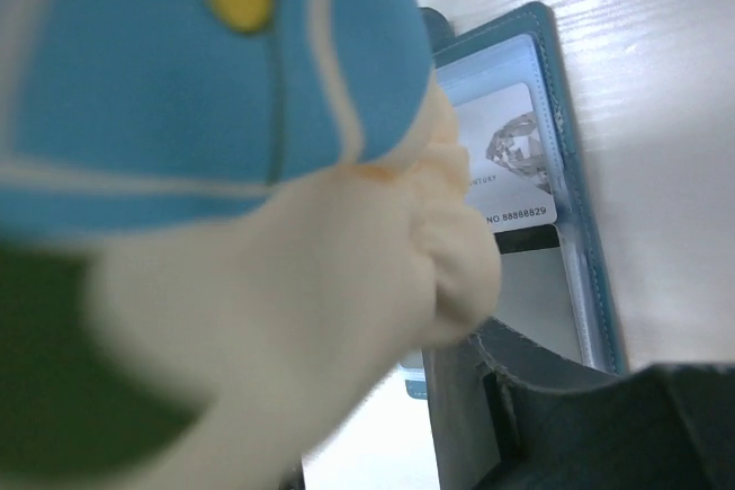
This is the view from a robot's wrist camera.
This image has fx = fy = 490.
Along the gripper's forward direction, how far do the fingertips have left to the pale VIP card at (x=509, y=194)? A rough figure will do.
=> 5 centimeters
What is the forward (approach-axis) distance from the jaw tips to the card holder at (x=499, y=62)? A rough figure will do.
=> 8 centimeters
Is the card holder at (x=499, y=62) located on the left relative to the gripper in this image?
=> no
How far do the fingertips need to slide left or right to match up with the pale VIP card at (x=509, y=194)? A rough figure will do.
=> right by 6 centimeters
